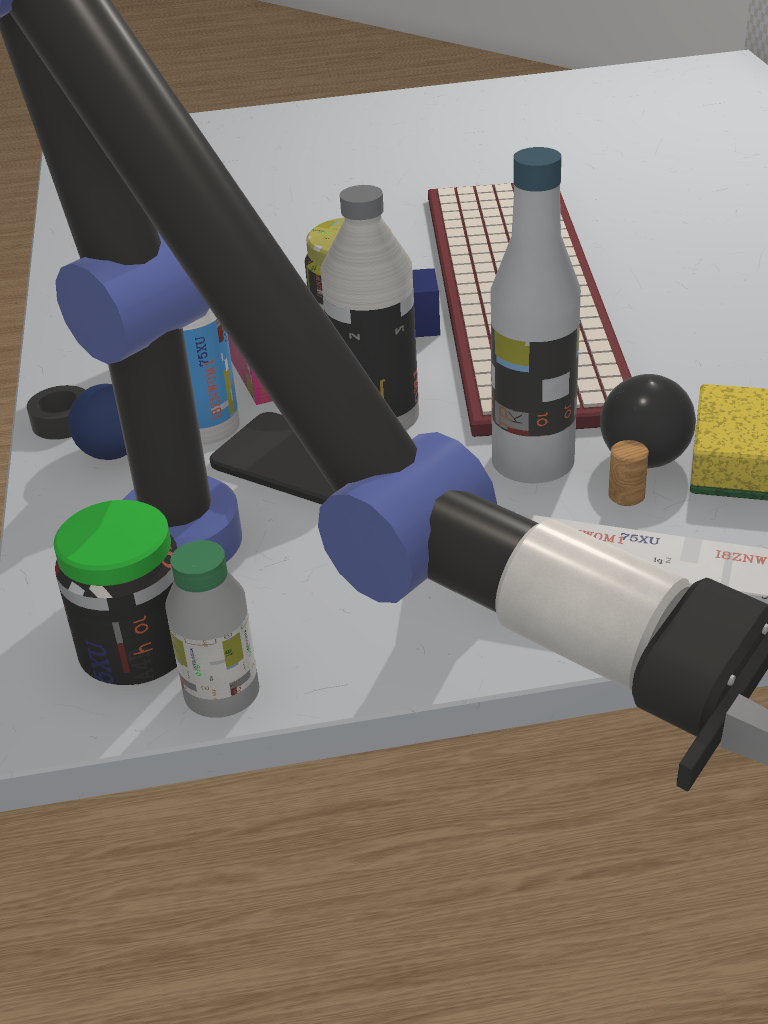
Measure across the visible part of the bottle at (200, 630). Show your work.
Actual size: about 4.4 cm
Edges: (171, 635), (249, 622)
Size in pixels = sqrt((249 - 171)^2 + (635 - 622)^2) = 79 px
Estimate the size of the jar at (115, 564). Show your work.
Actual size: about 11.0 cm
Edges: (115, 500), (115, 684)
Size in pixels = 684 - 500 = 184 px
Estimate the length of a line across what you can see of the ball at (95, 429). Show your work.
Actual size: about 5.1 cm
Edges: (87, 389), (101, 458)
Size in pixels = sqrt((101 - 87)^2 + (458 - 389)^2) = 70 px
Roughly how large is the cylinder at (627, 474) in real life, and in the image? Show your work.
Actual size: about 4.5 cm
Edges: (625, 505), (630, 440)
Size in pixels = sqrt((630 - 625)^2 + (505 - 440)^2) = 65 px
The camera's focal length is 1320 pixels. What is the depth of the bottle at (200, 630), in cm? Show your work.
Depth = focal length * actual size / size in pixels = 1320 * 4.4 / 79 = 73.5 cm
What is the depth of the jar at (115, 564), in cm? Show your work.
Depth = focal length * actual size / size in pixels = 1320 * 11.0 / 184 = 78.9 cm
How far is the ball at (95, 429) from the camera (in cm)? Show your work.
Depth = focal length * actual size / size in pixels = 1320 * 5.1 / 70 = 96.2 cm
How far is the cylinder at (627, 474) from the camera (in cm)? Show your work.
Depth = focal length * actual size / size in pixels = 1320 * 4.5 / 65 = 91.4 cm
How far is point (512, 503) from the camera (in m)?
0.926
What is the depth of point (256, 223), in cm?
67.7
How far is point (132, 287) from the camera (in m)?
0.757
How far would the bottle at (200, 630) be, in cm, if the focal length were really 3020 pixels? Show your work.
Depth = focal length * actual size / size in pixels = 3020 * 4.4 / 79 = 168.2 cm
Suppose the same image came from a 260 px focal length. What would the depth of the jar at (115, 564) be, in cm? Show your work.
Depth = focal length * actual size / size in pixels = 260 * 11.0 / 184 = 15.5 cm
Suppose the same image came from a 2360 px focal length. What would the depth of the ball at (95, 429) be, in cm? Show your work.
Depth = focal length * actual size / size in pixels = 2360 * 5.1 / 70 = 171.9 cm
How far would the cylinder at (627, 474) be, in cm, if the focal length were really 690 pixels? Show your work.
Depth = focal length * actual size / size in pixels = 690 * 4.5 / 65 = 47.8 cm
